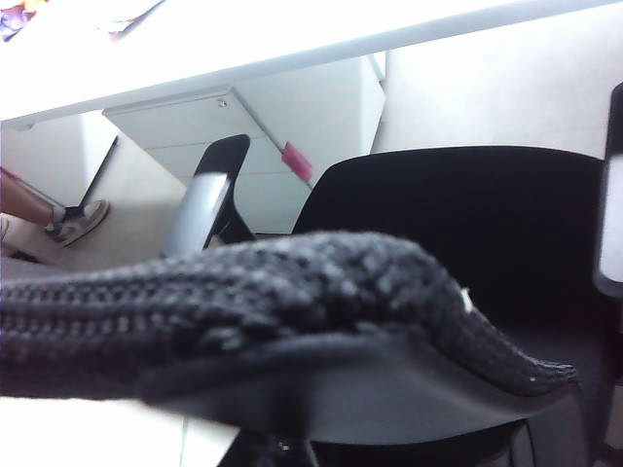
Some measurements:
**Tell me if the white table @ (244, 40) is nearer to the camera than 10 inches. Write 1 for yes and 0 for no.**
0

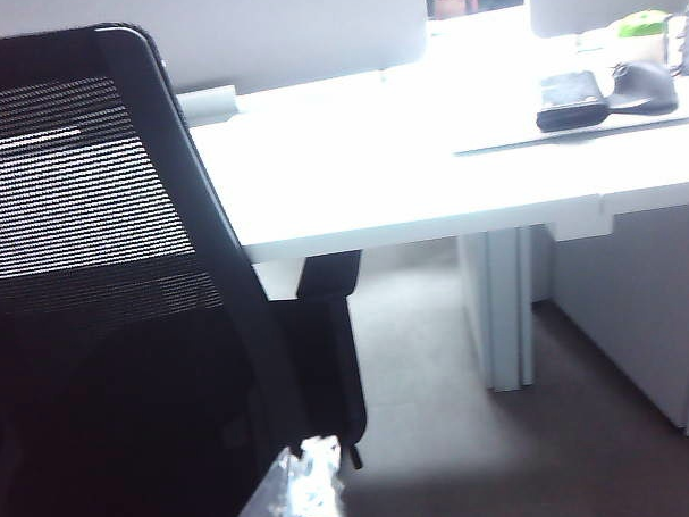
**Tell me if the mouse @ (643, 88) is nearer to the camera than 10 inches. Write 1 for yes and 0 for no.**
0

